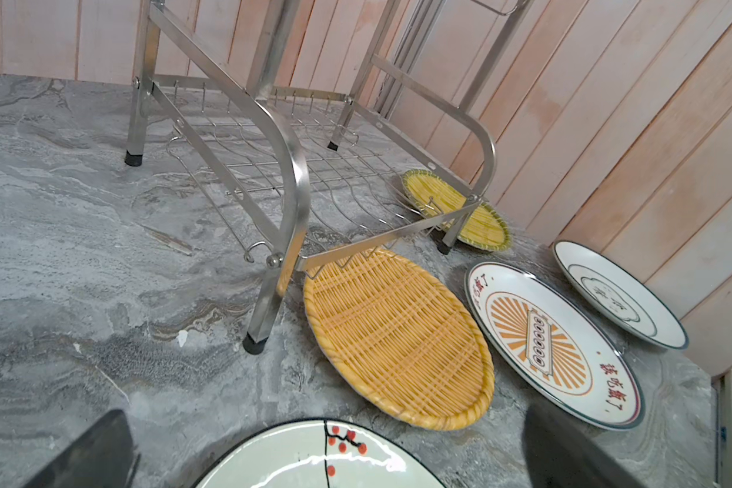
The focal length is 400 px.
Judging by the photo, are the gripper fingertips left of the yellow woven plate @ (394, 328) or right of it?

left

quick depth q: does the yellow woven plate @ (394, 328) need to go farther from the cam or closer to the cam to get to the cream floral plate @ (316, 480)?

closer

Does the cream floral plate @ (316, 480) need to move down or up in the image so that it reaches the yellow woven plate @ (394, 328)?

up

